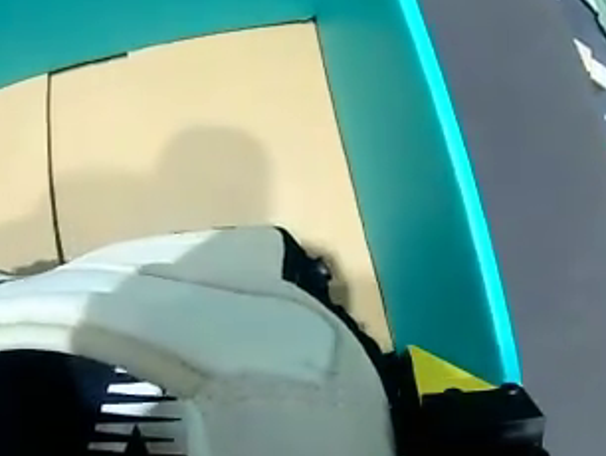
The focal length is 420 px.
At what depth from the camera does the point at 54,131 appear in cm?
25.9

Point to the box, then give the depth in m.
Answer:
(189, 137), 0.271 m

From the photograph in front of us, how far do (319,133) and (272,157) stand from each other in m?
0.04

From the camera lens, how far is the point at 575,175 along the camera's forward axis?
0.32 metres

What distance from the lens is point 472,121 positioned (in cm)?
31.1

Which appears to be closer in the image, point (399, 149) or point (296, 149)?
point (399, 149)

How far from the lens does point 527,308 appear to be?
0.30 metres

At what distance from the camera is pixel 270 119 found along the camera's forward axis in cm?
28.0

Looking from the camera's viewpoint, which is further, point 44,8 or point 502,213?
point 502,213

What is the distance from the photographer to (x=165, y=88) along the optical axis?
0.27 meters

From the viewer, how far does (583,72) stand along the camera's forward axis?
13.25 inches

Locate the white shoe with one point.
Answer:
(204, 340)

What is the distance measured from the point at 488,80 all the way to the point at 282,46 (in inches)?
6.98

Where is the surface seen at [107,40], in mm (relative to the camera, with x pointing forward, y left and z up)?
(249, 141, 125)

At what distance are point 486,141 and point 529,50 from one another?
0.391ft

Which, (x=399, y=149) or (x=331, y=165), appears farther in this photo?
(x=331, y=165)

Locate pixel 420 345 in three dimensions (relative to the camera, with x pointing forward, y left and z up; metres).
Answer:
(0.224, -0.065, -0.067)

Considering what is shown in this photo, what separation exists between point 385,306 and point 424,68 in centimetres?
16.6

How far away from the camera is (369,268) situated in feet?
0.91
